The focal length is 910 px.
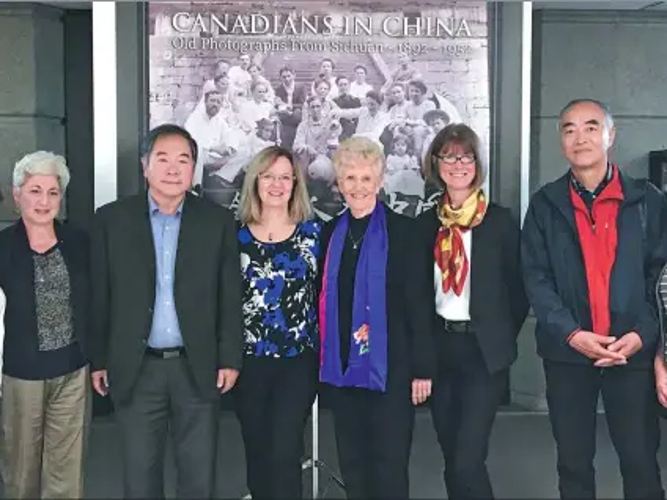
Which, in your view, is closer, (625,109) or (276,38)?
(276,38)

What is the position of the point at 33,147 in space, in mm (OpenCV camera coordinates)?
(-1818, -625, 5519)

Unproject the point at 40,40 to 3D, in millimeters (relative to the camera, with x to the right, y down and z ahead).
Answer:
(-1754, -1255, 5437)

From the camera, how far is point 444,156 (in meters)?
3.01

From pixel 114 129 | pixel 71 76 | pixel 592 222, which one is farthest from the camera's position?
pixel 71 76

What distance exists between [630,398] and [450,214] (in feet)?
2.68

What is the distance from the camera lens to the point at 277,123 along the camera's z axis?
3.67m

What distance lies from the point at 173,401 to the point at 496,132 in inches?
68.2

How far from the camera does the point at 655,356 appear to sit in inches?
113

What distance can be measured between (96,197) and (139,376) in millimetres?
981

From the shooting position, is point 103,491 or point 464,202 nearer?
point 464,202

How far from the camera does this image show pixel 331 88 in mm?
3672

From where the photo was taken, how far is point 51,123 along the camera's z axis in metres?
5.59

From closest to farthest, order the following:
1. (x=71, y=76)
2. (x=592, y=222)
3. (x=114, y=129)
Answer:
(x=592, y=222), (x=114, y=129), (x=71, y=76)

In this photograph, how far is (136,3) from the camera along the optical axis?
3.60m

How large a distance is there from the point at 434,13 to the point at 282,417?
5.78 ft

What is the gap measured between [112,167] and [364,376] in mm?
1375

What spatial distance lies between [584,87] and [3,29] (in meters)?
3.56

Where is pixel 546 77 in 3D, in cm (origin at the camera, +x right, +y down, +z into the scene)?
(135, -109, 575)

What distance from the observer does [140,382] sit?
9.58ft

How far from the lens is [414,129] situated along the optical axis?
12.2 feet

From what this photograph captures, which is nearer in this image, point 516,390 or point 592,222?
point 592,222

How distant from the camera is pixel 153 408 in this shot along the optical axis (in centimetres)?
293
